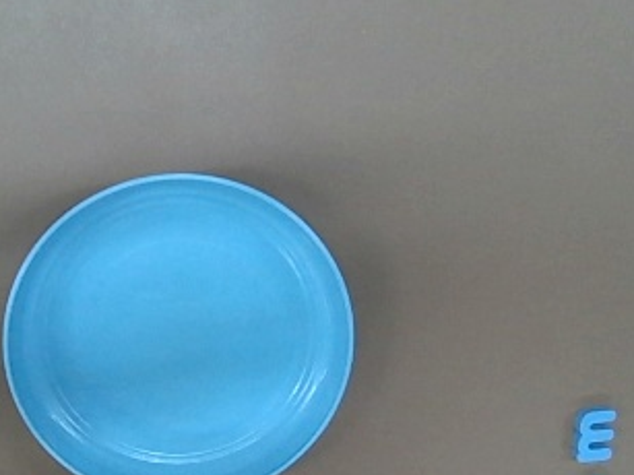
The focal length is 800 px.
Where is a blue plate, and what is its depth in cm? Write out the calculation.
Pixel: (180, 319)
Endpoints: (5, 338), (352, 338)
Apparent size = 352 - 5 = 347 px
Real size ≈ 19.6 cm
Distance from the camera = focal length · real size / apparent size = 800 · 19.6 / 347 = 45.2 cm
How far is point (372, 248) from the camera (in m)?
0.471
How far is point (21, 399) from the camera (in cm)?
45.4
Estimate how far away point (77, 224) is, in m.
0.434
